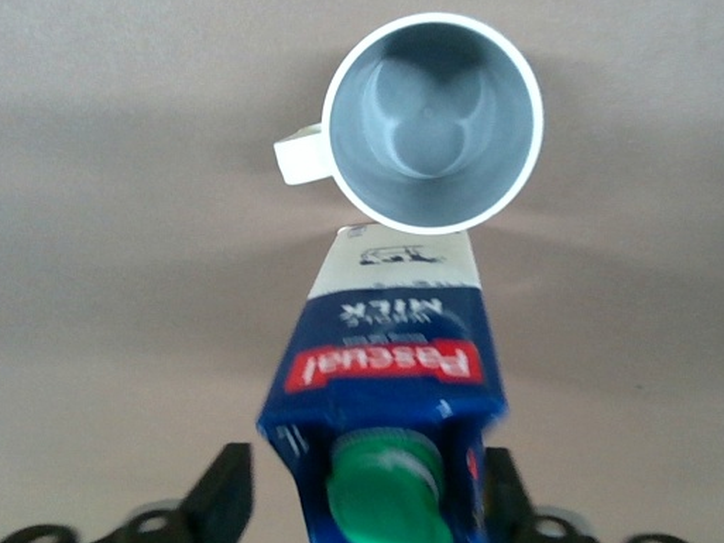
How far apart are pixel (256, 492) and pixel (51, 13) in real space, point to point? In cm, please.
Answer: ~32.6 cm
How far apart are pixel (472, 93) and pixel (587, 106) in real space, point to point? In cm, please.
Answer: ~6.3 cm
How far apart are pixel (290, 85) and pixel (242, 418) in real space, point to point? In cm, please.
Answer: ~22.1 cm
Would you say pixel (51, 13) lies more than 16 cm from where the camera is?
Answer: Yes
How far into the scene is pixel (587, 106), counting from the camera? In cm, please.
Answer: ~28.5 cm
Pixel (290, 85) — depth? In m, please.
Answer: ~0.299 m
